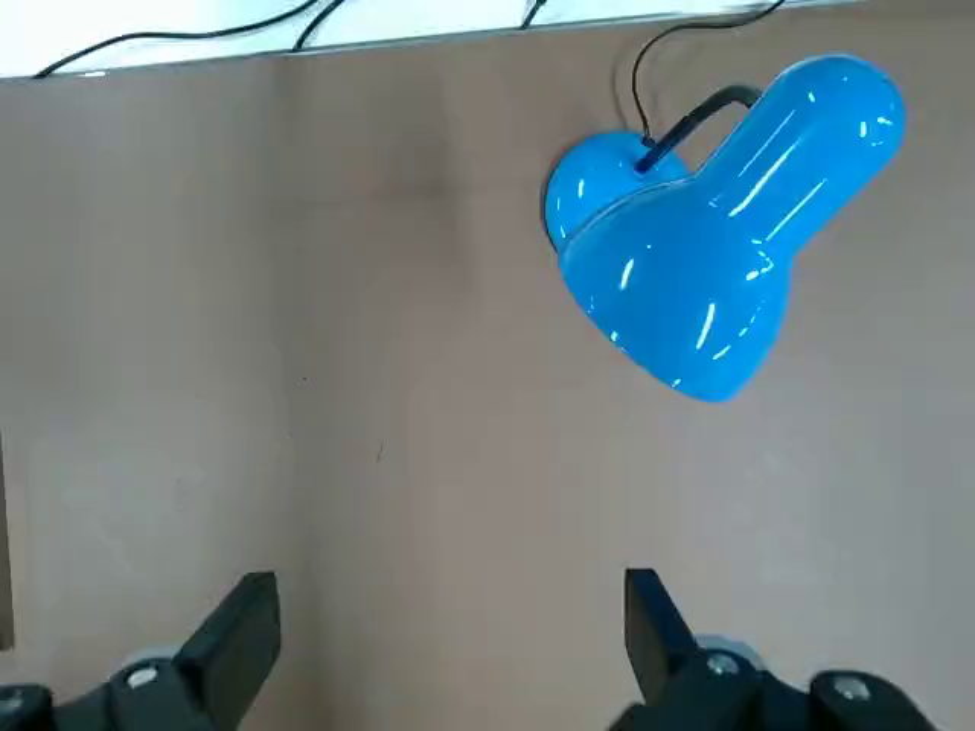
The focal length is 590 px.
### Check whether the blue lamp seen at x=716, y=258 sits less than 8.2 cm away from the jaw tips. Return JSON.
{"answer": false}

